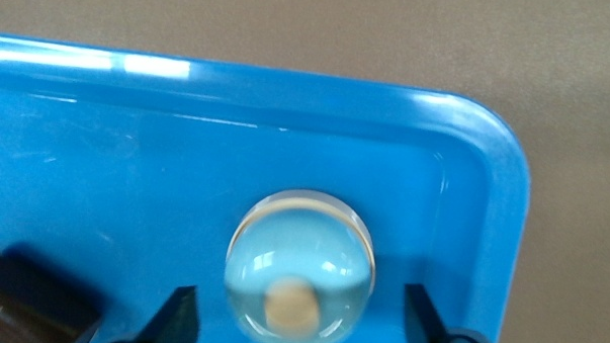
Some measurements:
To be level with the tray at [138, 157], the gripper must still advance 2.1 centimetres.
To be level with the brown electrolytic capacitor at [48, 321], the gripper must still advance 0.8 centimetres.
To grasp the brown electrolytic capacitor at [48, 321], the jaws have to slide left.
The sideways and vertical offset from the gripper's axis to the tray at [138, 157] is 7.5 centimetres left and 5.6 centimetres up.
